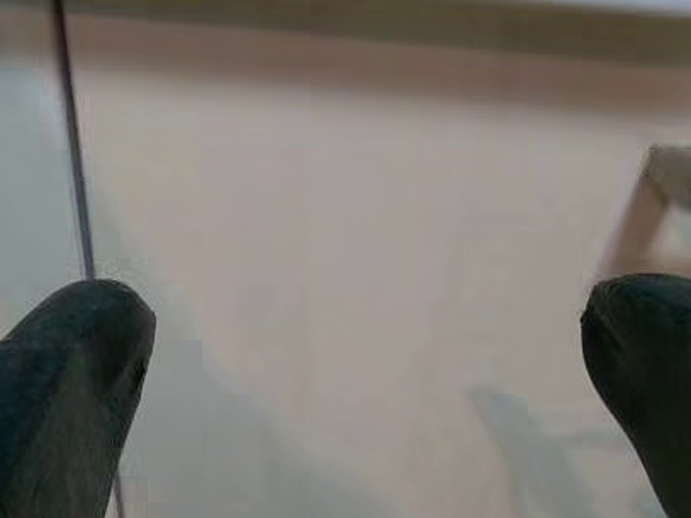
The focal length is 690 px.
<question>Camera distance of the point at [459, 483]? Round it. Spell it out.</question>
<answer>Thirty-three centimetres</answer>
<question>10 centimetres: is the point at [292, 303] farther than that from the camera? Write 1 for yes and 0 for no.</question>
<answer>1</answer>
<question>How far does the camera sit from the point at [520, 94]? Round it. Spell it out.</question>
<answer>Twenty-one centimetres</answer>
